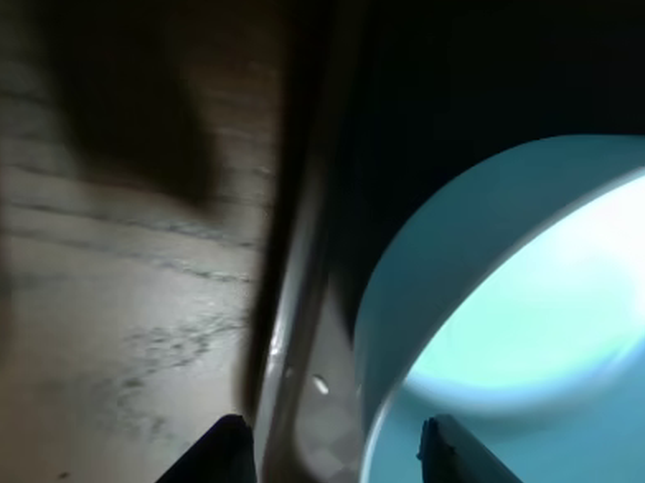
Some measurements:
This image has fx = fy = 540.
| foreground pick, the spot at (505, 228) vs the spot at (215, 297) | spot at (505, 228) |
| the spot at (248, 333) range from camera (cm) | 13 |
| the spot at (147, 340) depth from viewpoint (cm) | 13 |
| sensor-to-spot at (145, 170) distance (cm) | 11 |
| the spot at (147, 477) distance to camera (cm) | 15 |
